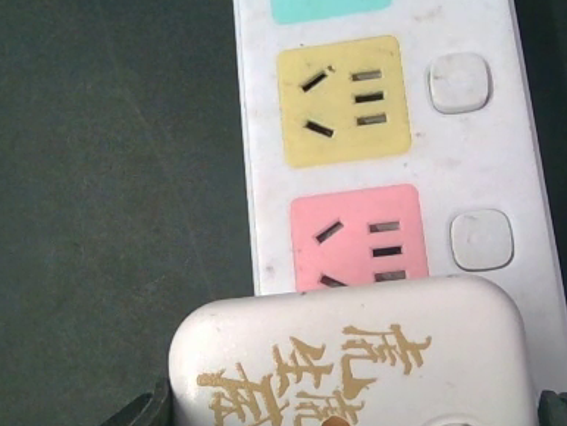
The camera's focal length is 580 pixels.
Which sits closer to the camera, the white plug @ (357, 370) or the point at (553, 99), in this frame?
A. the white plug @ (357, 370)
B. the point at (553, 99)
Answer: A. the white plug @ (357, 370)
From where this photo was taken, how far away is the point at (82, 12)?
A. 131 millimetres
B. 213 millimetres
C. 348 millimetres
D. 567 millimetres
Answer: B. 213 millimetres
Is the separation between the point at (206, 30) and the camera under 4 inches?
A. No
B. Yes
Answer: A. No
